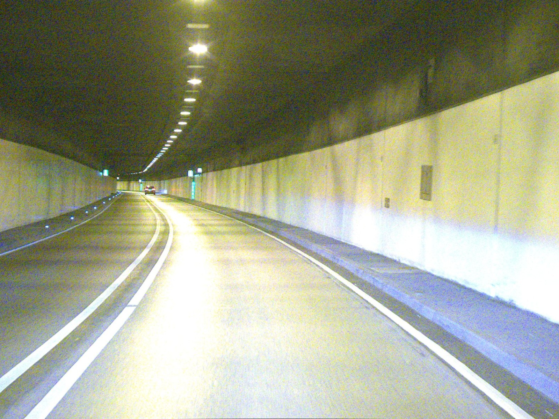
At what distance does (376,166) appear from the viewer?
90.5ft

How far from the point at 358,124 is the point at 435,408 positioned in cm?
2292

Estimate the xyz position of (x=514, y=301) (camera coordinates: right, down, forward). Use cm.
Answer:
(283, 110, 1446)

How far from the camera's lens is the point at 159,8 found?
22474mm

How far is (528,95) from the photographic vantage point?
46.3ft

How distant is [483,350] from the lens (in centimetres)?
1106

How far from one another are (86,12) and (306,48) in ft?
23.0

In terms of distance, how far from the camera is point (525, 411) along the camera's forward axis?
8.36 metres

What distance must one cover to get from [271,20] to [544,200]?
11625mm

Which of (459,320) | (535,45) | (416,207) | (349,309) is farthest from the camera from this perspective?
(416,207)

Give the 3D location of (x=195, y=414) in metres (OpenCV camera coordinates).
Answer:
(-0.56, 1.37, 8.01)

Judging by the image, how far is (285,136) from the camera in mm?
53099

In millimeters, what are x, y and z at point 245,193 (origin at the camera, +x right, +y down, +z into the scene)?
(-2110, -981, 74426)

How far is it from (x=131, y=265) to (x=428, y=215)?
594 centimetres

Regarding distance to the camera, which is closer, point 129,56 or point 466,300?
point 466,300

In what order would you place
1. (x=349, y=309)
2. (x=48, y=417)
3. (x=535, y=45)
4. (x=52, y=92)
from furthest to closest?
1. (x=52, y=92)
2. (x=349, y=309)
3. (x=535, y=45)
4. (x=48, y=417)

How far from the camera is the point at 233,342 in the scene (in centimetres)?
1177

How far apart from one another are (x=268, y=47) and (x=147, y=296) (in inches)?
519

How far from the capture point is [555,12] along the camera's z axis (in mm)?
13046

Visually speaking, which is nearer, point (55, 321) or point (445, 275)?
point (55, 321)

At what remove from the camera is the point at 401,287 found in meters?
17.3

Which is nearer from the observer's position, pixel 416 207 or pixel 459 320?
pixel 459 320

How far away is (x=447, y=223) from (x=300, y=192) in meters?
26.6
